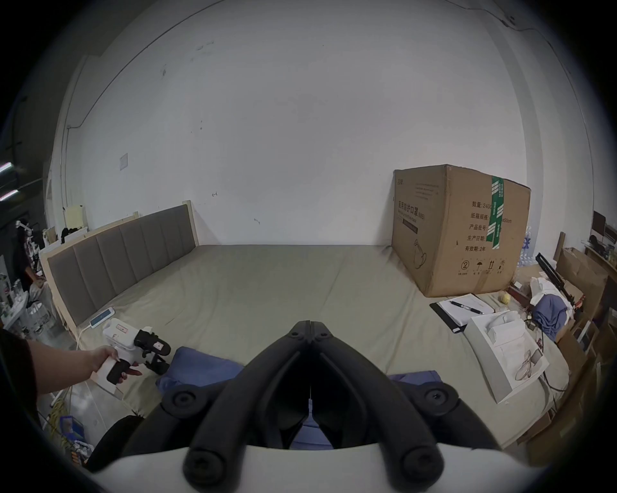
- Is the spot at pixel 238,324 less than 700 millimetres away from where the picture was taken?
- yes
- Answer this for the image: the spot at pixel 416,314 closer to the camera than the spot at pixel 198,165?
- yes
- Distance of the spot at pixel 308,153 from the lens?
- 1047 millimetres
- Find the distance between the spot at pixel 229,298 and the camera.
- 663 millimetres
